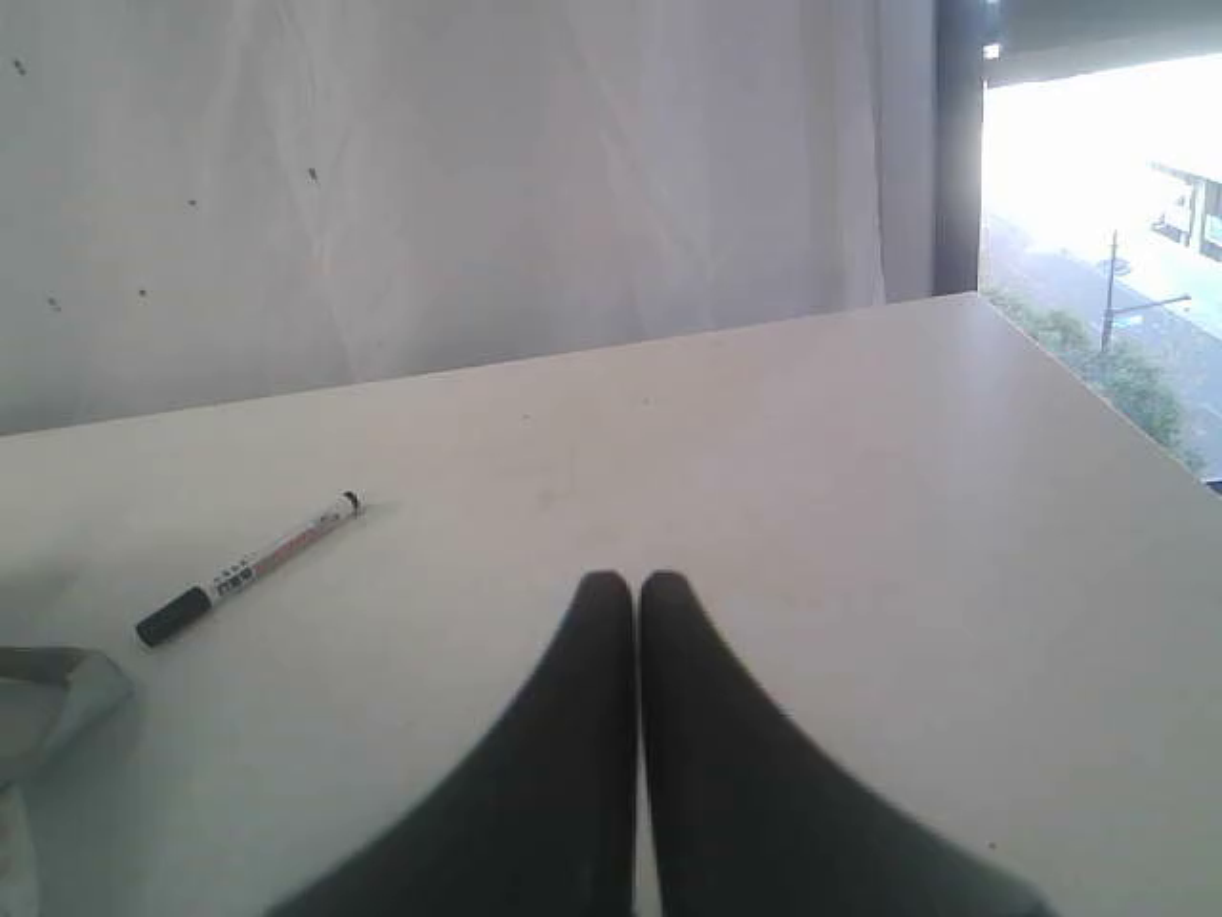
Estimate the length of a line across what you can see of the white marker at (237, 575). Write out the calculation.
Real span ≈ 14.0 cm
Edge pixels: (142, 638), (356, 497)
Span in pixels = √((356 - 142)² + (638 - 497)²) = 256 px
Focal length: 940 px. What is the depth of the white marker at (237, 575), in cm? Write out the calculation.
Distance = focal length · real span / span in pixels = 940 · 14.0 / 256 = 51.4 cm
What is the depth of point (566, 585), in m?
0.468
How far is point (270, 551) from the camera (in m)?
0.526
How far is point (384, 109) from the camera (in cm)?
68.3
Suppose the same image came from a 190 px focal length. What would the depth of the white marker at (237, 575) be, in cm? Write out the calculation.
Distance = focal length · real span / span in pixels = 190 · 14.0 / 256 = 10.4 cm
